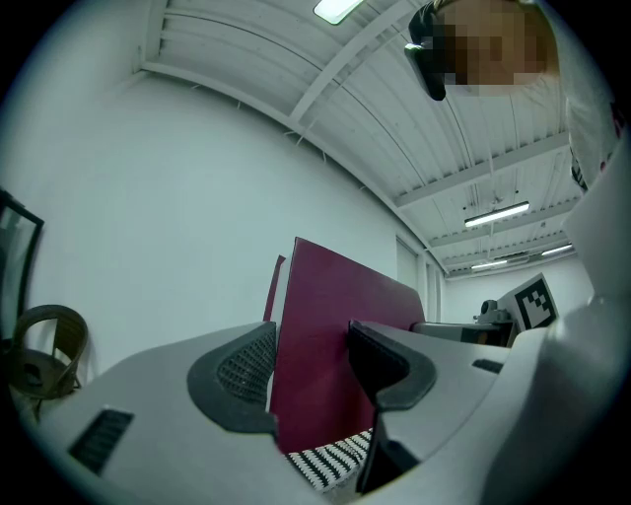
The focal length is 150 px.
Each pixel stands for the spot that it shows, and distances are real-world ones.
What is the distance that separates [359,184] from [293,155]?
1045 millimetres

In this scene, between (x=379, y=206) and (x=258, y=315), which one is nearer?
(x=258, y=315)

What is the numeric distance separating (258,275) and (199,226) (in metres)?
0.50

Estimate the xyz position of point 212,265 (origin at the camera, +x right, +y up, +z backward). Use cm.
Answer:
(-61.8, -10.0, -80.3)

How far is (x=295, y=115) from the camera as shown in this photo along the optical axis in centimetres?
114.8

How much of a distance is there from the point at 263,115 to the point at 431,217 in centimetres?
315.0

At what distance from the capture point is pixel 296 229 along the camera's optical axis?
121.5 centimetres

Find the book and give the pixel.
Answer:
(330, 325)

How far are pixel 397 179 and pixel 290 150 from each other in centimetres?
152.3

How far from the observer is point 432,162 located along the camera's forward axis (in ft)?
4.74

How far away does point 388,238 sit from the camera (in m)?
2.16

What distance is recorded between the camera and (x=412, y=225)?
2.45 meters

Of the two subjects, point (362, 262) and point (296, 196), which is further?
point (362, 262)

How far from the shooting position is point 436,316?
11.478ft

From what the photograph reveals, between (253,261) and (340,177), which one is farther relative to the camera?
(340,177)

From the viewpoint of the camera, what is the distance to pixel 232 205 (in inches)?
37.14

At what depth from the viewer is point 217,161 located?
920mm

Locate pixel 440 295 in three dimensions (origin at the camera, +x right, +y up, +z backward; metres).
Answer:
(3.928, -1.435, -3.704)
